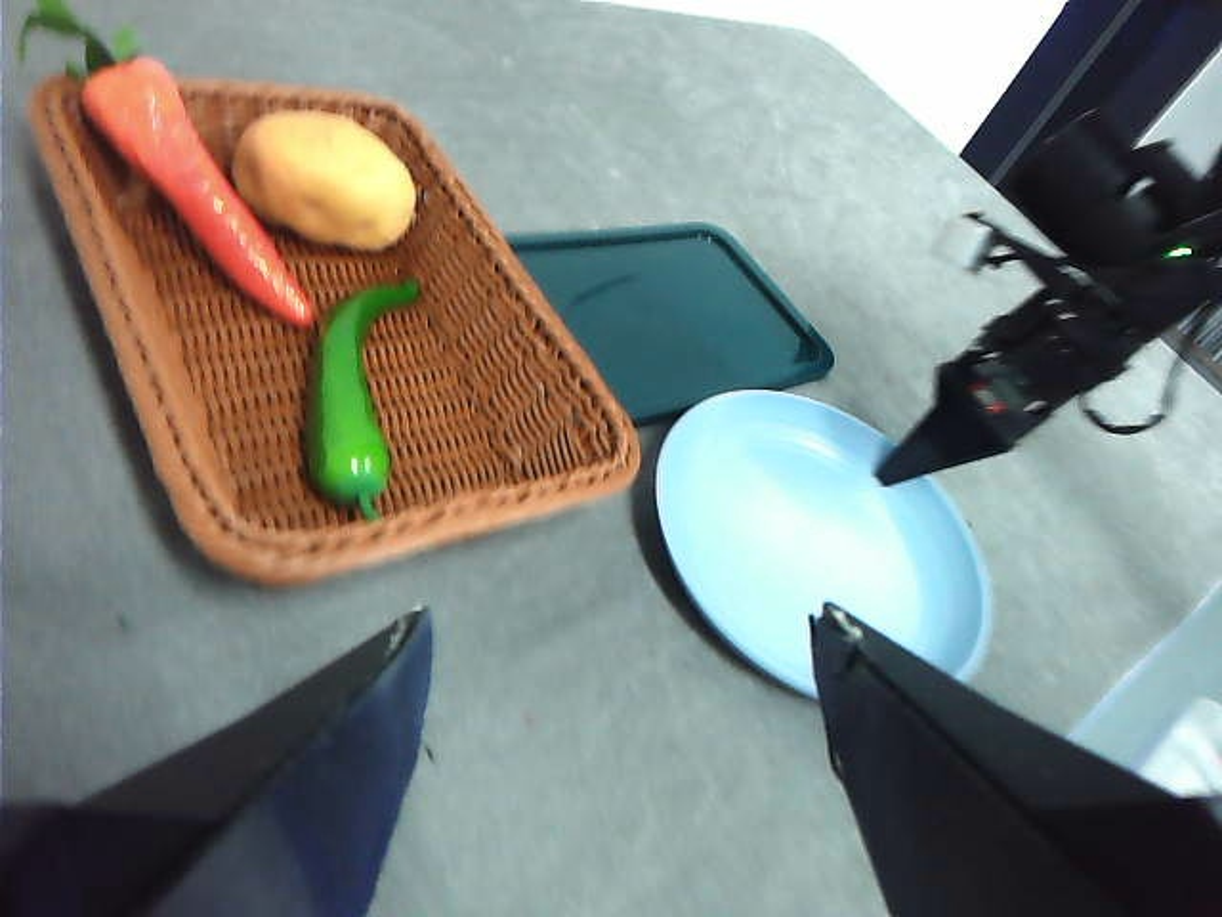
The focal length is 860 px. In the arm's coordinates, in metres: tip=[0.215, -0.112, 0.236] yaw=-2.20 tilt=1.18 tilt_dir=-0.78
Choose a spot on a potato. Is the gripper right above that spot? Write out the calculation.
Potato: pixel (327, 176)
Where the gripper would land: below the picture
Gap right in the picture ≈ -0.107 m
Gap up in the picture ≈ 0.345 m
Picture right, in the arm's axes = (cos(yaw), sin(yaw)) = (cos(-2.20), sin(-2.20)) = (-0.589, -0.808)
Picture up, in the arm's axes = (-sin(yaw), cos(yaw)) = (0.808, -0.589)
Move = gap right * picture right + gap up * picture up = -0.107 * (-0.589, -0.808) + 0.345 * (0.808, -0.589) = (0.342, -0.117) m
Target = tip + move = (0.215, -0.112) + (0.342, -0.117) = (0.557, -0.229) m
Length of the move = sqrt(0.342^2 + (-0.117)^2) = 0.361 m
Lined up (within 0.02 m)? 0.361 >= 0.02, so no
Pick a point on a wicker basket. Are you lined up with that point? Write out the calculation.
Wicker basket: pixel (575, 409)
Where the gripper would land: below the picture
Gap right in the picture ≈ 0.035 m
Gap up in the picture ≈ 0.248 m
Picture right, in the arm's axes = (cos(yaw), sin(yaw)) = (cos(-2.20), sin(-2.20)) = (-0.589, -0.808)
Picture up, in the arm's axes = (-sin(yaw), cos(yaw)) = (0.808, -0.589)
Move = gap right * picture right + gap up * picture up = 0.035 * (-0.589, -0.808) + 0.248 * (0.808, -0.589) = (0.180, -0.174) m
Target = tip + move = (0.215, -0.112) + (0.180, -0.174) = (0.395, -0.286) m
Length of the move = sqrt(0.180^2 + (-0.174)^2) = 0.250 m
Lined up (within 0.02 m)? 0.250 >= 0.02, so no
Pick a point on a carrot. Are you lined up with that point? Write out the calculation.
Carrot: pixel (201, 161)
Where the gripper would land: below the picture
Gap right in the picture ≈ -0.159 m
Gap up in the picture ≈ 0.320 m
Picture right, in the arm's axes = (cos(yaw), sin(yaw)) = (cos(-2.20), sin(-2.20)) = (-0.589, -0.808)
Picture up, in the arm's axes = (-sin(yaw), cos(yaw)) = (0.808, -0.589)
Move = gap right * picture right + gap up * picture up = -0.159 * (-0.589, -0.808) + 0.320 * (0.808, -0.589) = (0.352, -0.060) m
Target = tip + move = (0.215, -0.112) + (0.352, -0.060) = (0.567, -0.172) m
Length of the move = sqrt(0.352^2 + (-0.060)^2) = 0.357 m
Lined up (within 0.02 m)? 0.357 >= 0.02, so no
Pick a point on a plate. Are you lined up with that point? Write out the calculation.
Plate: pixel (802, 526)
Where the gripper would land: below the picture
Gap right in the picture ≈ 0.193 m
Gap up in the picture ≈ 0.269 m
Picture right, in the arm's axes = (cos(yaw), sin(yaw)) = (cos(-2.20), sin(-2.20)) = (-0.589, -0.808)
Picture up, in the arm's axes = (-sin(yaw), cos(yaw)) = (0.808, -0.589)
Move = gap right * picture right + gap up * picture up = 0.193 * (-0.589, -0.808) + 0.269 * (0.808, -0.589) = (0.104, -0.314) m
Target = tip + move = (0.215, -0.112) + (0.104, -0.314) = (0.319, -0.426) m
Length of the move = sqrt(0.104^2 + (-0.314)^2) = 0.331 m
Lined up (within 0.02 m)? 0.331 >= 0.02, so no
